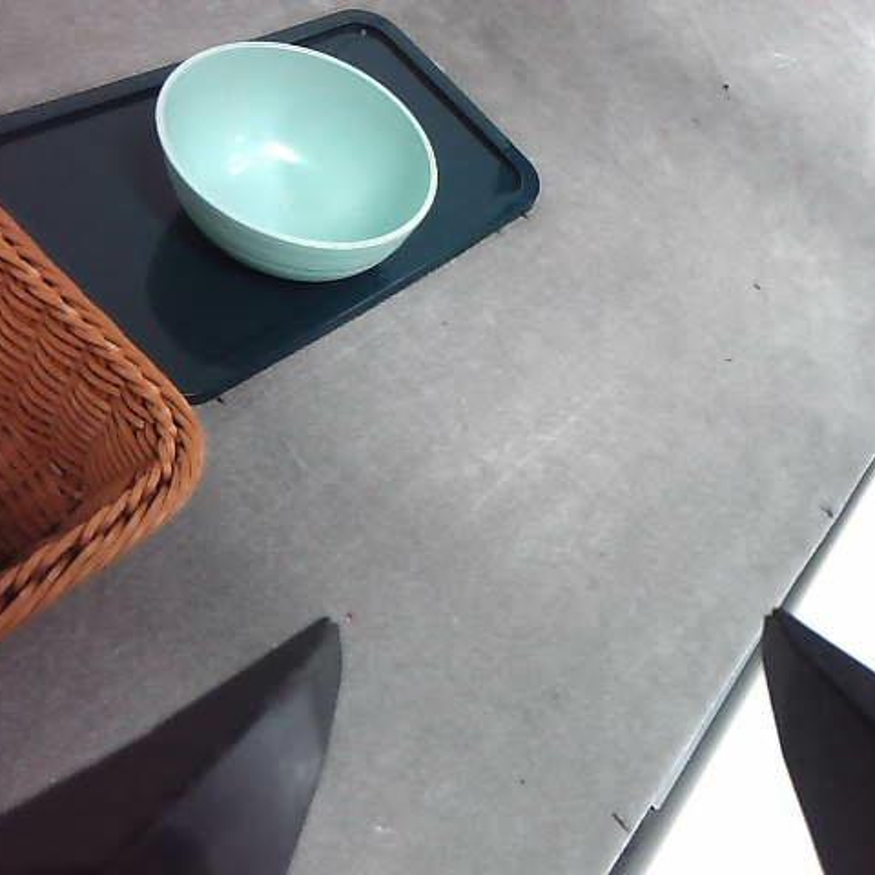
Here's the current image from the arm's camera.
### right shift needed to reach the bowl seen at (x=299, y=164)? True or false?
False.

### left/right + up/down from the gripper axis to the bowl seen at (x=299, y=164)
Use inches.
5.3 in left, 2.1 in up.

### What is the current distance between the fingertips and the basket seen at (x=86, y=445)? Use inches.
9.8 in.

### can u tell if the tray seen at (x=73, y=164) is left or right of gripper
Left.

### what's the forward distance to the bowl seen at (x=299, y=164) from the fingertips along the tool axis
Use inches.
13.7 in.

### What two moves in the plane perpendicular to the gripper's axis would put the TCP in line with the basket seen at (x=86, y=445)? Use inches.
6.7 in left, 1.5 in down.

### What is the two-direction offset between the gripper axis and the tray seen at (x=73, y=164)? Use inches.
8.8 in left, 2.2 in up.

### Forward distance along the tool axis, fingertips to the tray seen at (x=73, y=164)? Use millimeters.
300 mm.

